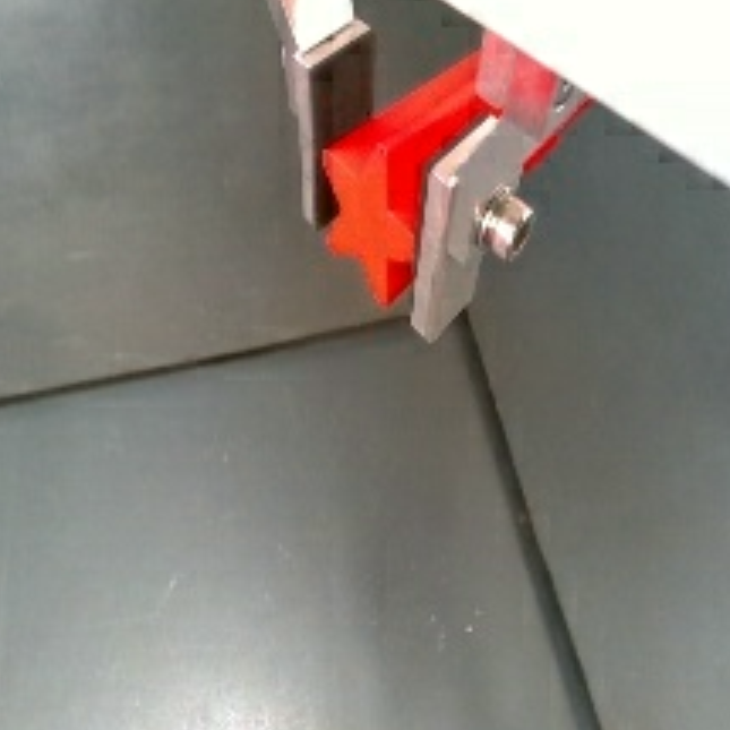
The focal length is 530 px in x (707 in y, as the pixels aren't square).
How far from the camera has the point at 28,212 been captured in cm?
25.6

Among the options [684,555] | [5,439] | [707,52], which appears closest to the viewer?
[707,52]

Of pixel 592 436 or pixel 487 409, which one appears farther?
pixel 487 409

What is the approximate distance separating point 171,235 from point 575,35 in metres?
0.238

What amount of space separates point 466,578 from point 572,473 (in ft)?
0.204

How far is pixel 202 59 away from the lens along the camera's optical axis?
258 millimetres

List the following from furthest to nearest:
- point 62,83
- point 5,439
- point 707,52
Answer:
point 5,439 → point 62,83 → point 707,52

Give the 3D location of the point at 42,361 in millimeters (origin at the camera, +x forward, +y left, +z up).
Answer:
(273, 170, 1)

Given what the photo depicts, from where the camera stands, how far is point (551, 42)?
0.251 feet

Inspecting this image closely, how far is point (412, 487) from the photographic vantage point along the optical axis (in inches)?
10.79

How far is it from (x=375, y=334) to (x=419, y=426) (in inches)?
1.97

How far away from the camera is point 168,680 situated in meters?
0.229

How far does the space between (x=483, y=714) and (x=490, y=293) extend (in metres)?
0.161

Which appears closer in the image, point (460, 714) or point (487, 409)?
point (460, 714)

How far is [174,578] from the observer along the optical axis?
0.248m

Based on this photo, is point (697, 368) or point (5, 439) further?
point (5, 439)

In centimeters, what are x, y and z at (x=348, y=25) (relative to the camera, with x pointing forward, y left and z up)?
(13.2, 0.4, 6.4)

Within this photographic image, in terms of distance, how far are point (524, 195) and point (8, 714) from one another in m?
0.312

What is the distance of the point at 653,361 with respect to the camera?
0.238 m

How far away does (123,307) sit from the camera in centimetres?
27.5

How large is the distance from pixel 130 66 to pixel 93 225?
6.2cm

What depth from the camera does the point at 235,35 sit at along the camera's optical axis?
0.259 meters

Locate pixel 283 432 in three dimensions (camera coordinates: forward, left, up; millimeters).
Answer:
(282, 43, -27)
